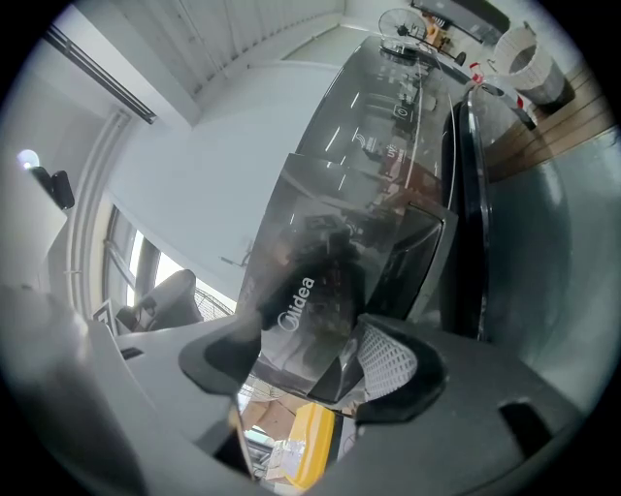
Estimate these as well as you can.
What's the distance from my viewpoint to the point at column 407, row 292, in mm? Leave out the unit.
105

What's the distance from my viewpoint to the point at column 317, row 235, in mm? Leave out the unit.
105

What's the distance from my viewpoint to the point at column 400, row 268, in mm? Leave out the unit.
104

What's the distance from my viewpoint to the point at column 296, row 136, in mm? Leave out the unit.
915

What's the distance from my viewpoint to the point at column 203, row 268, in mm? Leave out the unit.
891

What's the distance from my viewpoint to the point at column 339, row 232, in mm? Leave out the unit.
103

